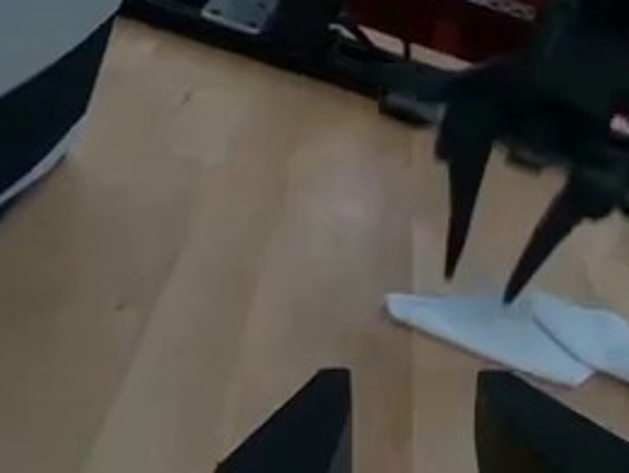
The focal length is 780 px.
How far does pixel x=504, y=15 lie from the point of view of this shot?
1977mm
How much distance separates the camera from pixel x=247, y=295?
406mm
What's the distance to pixel x=83, y=452 from the camera position?
297mm
Camera distance of pixel x=92, y=218?
422mm
What distance is pixel x=256, y=124 from the camera at?
573mm
How far away from the viewer does pixel x=591, y=76 sit?
379mm
